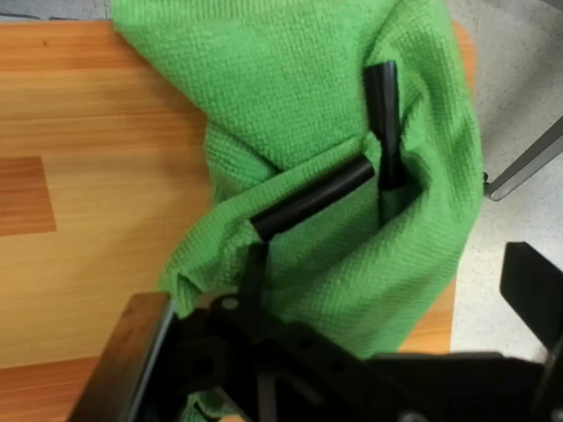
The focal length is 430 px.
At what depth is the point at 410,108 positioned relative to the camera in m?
0.17

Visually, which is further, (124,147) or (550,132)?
(550,132)

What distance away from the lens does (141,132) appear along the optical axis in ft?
0.59

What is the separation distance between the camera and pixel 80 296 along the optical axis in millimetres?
203

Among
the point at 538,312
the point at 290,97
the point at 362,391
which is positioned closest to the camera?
the point at 362,391

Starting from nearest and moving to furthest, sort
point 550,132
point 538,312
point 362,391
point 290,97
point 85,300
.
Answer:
point 362,391, point 538,312, point 290,97, point 85,300, point 550,132

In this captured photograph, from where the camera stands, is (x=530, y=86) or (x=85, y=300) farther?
(x=530, y=86)

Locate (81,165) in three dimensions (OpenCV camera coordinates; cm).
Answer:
(-8.1, -1.9, 18.4)

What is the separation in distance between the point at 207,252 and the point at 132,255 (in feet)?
0.18

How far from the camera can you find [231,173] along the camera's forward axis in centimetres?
16.9

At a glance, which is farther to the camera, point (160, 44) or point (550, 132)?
point (550, 132)

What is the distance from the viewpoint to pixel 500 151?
2.699 feet

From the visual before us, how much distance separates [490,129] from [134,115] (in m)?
0.79

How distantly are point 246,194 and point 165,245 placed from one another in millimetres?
56

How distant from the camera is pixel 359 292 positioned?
0.482ft

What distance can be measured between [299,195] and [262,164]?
0.02 meters

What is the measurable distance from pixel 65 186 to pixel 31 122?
0.03m

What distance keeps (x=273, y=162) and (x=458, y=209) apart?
0.242ft

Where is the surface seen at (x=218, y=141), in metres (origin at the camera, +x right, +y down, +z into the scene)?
(-0.024, -0.026, 0.166)

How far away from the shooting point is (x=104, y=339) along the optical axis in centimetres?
21.2

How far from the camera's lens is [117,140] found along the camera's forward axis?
0.18 m

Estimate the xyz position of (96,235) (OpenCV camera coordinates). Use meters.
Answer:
(-0.080, 0.011, 0.194)

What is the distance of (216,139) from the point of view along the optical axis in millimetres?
166
